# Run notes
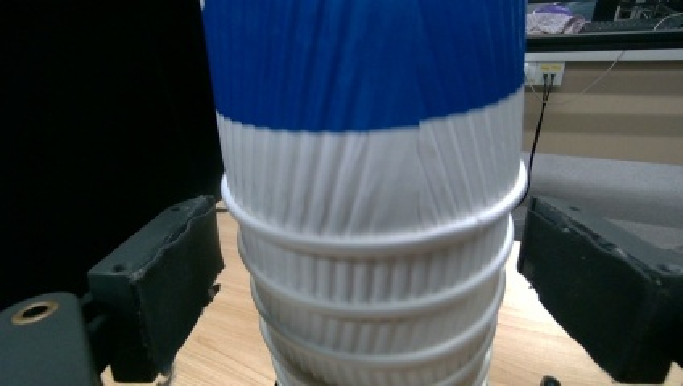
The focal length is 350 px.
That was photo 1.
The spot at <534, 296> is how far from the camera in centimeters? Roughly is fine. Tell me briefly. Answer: Roughly 35cm.
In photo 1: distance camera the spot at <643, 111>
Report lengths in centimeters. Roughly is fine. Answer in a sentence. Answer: The spot at <643, 111> sits about 119cm away.
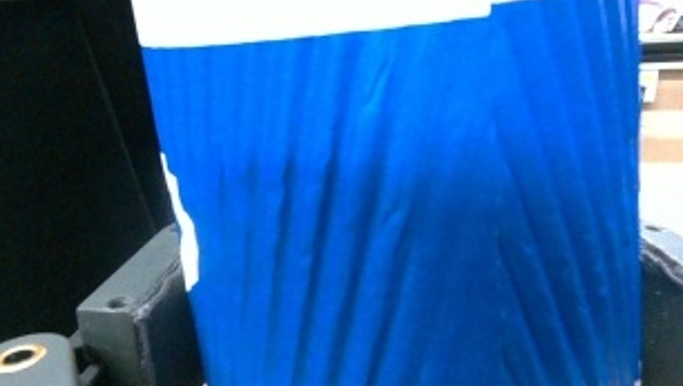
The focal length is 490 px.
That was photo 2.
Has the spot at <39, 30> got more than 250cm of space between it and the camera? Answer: no
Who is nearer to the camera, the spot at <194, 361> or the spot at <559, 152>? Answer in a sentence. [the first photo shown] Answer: That's the spot at <194, 361>.
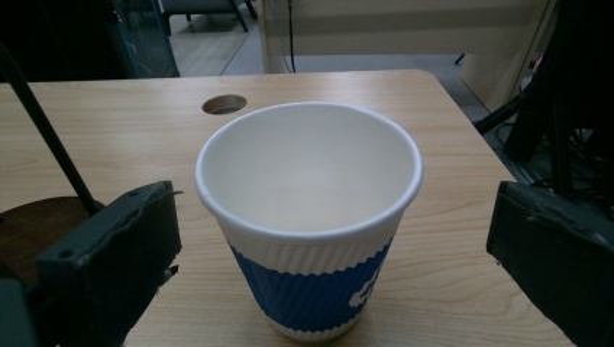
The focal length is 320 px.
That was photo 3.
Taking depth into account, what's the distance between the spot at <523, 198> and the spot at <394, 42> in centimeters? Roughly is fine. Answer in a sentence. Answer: I get 151cm.
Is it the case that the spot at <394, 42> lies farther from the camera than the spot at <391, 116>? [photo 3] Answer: yes
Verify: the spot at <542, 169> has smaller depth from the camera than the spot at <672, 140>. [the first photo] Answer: no
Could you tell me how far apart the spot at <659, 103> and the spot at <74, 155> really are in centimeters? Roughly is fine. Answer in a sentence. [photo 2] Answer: I'd say 143cm.
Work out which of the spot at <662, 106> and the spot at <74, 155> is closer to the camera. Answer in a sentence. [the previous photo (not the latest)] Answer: That's the spot at <74, 155>.
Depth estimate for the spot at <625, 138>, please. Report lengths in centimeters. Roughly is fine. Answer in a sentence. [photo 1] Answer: It's about 125cm away.
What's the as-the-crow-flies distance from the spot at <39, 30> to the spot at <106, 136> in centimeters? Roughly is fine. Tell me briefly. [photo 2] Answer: 24cm
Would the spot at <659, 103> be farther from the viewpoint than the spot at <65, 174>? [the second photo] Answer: yes
